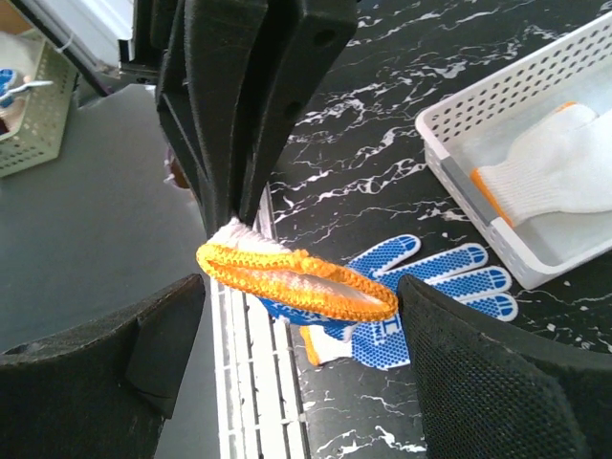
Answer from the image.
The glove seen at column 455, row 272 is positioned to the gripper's right.
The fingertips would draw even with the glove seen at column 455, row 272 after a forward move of 146 mm.
